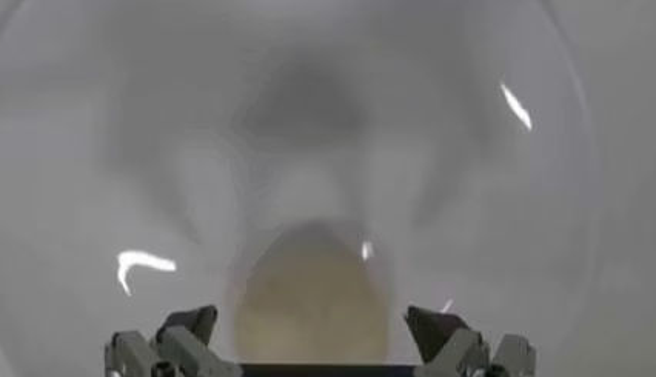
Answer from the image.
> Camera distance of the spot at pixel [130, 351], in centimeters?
15.4 cm
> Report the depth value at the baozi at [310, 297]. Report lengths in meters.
0.278 m
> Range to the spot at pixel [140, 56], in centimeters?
24.6 cm
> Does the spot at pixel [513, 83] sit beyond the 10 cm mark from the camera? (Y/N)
Y
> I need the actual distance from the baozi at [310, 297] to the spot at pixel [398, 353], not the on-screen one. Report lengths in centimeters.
6.0 cm
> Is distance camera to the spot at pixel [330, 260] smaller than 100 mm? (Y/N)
N
